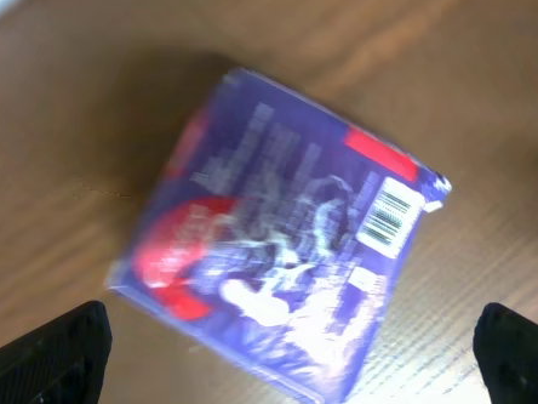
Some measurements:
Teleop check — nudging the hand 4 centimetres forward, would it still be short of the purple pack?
yes
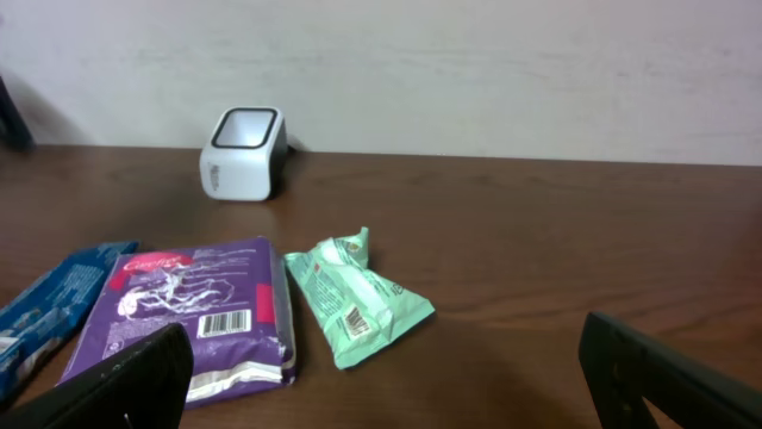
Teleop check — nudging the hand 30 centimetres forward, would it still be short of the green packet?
no
